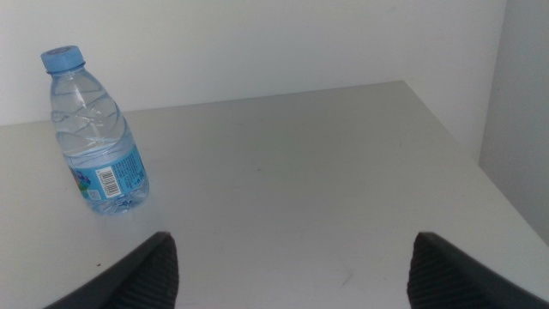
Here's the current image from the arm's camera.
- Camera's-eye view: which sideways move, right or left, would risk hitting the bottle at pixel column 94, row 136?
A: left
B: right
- A
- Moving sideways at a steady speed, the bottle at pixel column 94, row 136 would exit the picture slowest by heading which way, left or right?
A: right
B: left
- A
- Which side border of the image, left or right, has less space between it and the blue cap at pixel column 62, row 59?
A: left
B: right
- A
